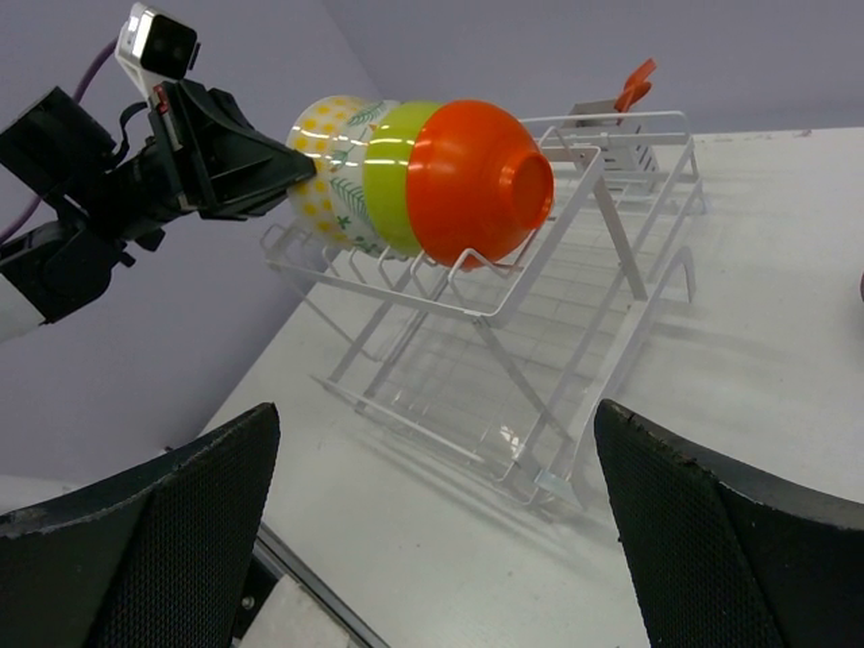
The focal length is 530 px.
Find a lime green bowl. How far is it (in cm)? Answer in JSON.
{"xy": [385, 165], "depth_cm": 33.9}
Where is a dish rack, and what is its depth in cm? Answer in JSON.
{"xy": [535, 334], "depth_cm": 62.2}
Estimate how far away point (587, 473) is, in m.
0.495
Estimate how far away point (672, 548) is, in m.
0.098
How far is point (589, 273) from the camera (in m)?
0.634
